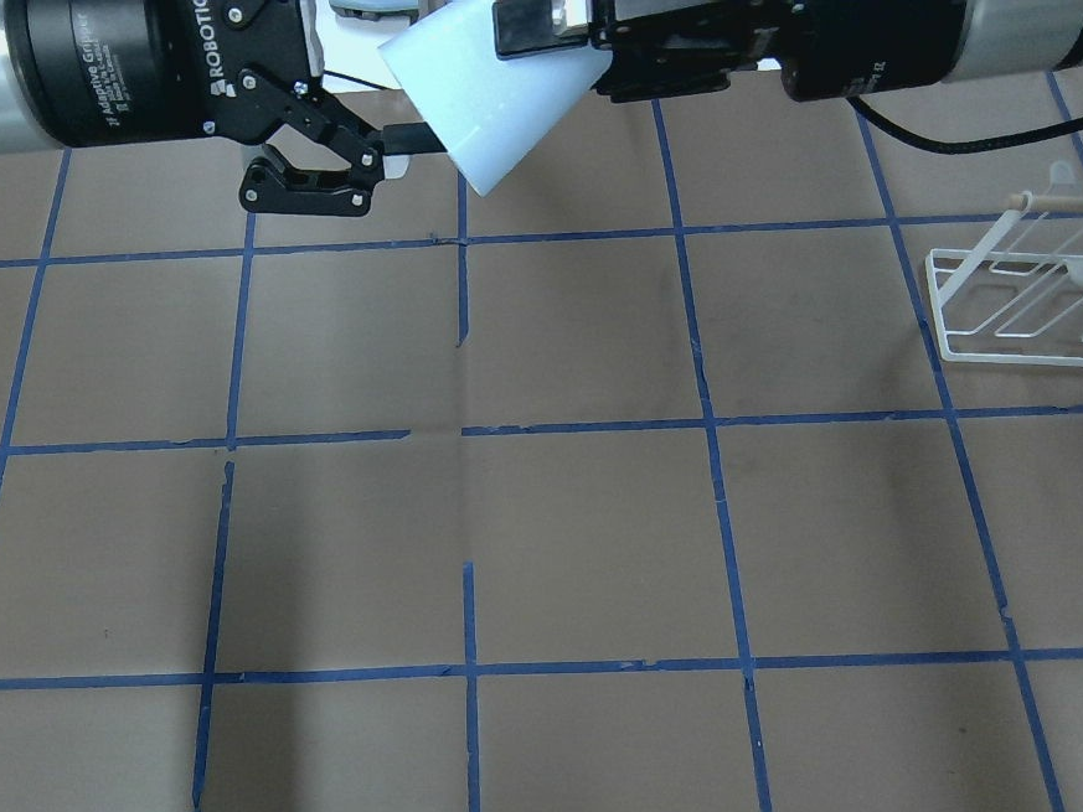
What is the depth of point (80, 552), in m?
0.856
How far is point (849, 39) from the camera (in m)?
0.339
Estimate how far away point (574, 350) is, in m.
0.915
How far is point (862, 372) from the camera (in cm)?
88.3
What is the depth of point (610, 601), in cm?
80.3
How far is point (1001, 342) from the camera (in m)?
0.892
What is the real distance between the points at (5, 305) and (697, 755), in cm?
86.7
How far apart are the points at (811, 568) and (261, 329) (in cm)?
61.0
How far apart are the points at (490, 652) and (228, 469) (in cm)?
32.0
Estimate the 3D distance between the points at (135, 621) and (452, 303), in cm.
46.0
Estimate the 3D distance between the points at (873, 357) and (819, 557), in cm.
23.3
